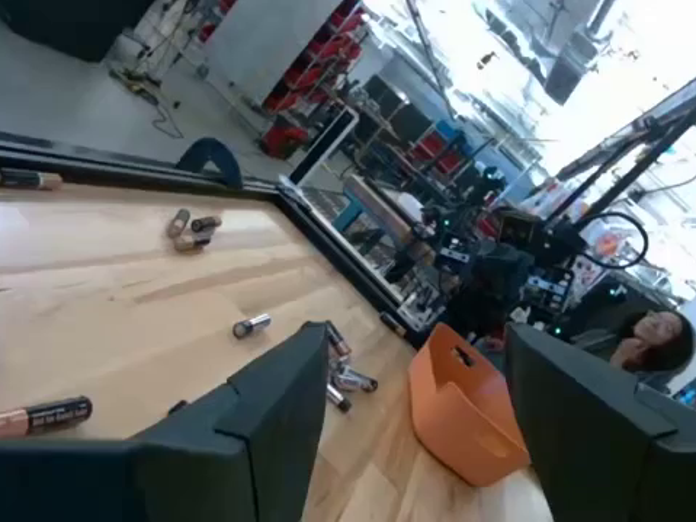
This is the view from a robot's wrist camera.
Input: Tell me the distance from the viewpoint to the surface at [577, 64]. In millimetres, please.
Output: 3825 mm
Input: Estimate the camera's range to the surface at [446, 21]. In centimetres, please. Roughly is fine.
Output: 434 cm
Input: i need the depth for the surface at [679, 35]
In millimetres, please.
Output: 3211 mm
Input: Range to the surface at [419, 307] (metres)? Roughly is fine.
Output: 0.88 m
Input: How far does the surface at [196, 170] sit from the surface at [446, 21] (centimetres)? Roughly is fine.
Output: 437 cm
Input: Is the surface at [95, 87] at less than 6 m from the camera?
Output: yes
